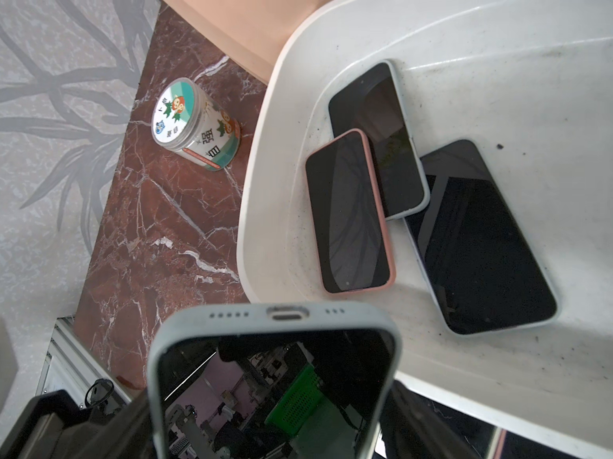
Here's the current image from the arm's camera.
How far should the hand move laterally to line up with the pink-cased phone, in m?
right by 0.073 m
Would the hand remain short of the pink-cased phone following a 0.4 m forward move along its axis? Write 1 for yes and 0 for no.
0
